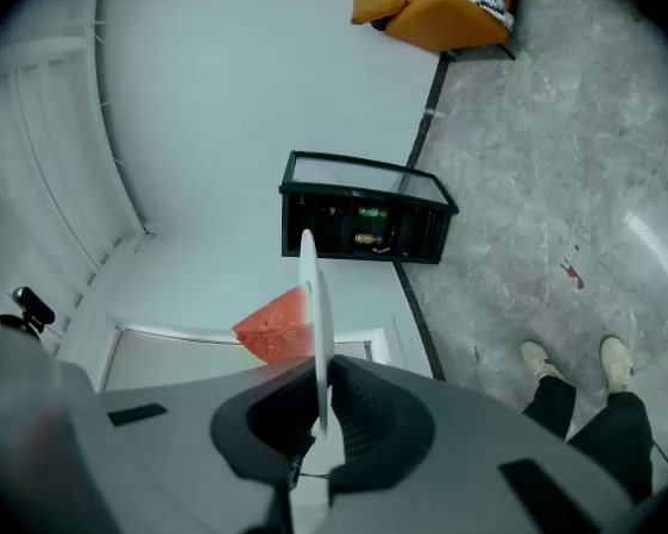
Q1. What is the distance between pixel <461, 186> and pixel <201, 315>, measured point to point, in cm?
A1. 192.2 centimetres

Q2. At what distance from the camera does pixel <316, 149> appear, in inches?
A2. 48.2 inches

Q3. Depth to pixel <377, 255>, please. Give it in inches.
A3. 42.3 inches

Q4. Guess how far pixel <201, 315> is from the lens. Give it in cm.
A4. 106.5 centimetres

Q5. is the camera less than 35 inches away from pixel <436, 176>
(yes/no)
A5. no

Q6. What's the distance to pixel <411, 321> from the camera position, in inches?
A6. 49.9 inches

